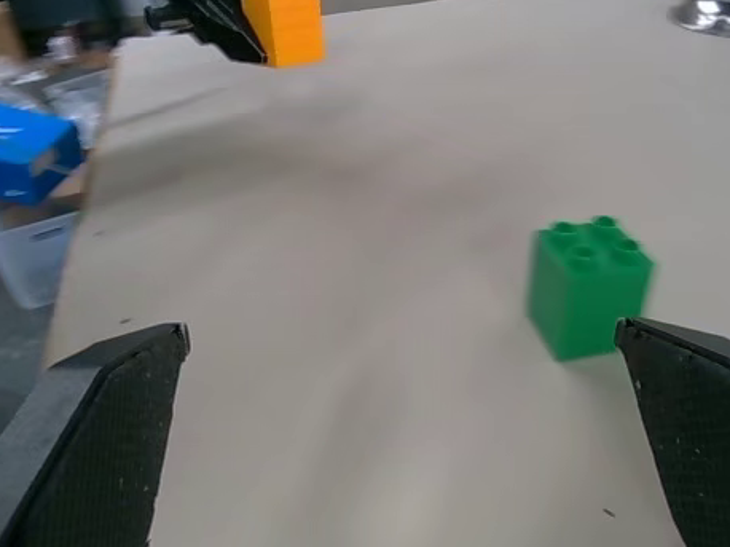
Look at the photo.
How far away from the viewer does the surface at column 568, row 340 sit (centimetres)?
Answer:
around 22.0 cm
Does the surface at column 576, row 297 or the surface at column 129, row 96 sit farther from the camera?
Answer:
the surface at column 129, row 96
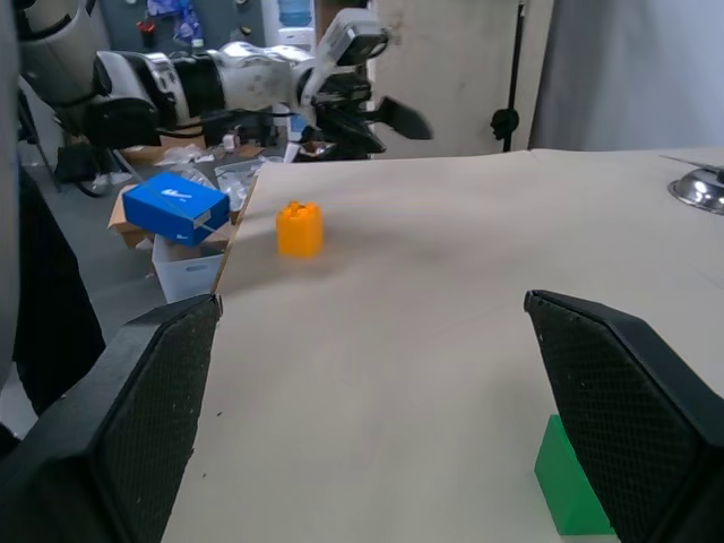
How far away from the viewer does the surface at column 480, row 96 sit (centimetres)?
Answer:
around 96.9 cm
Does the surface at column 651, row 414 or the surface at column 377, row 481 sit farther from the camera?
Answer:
the surface at column 377, row 481
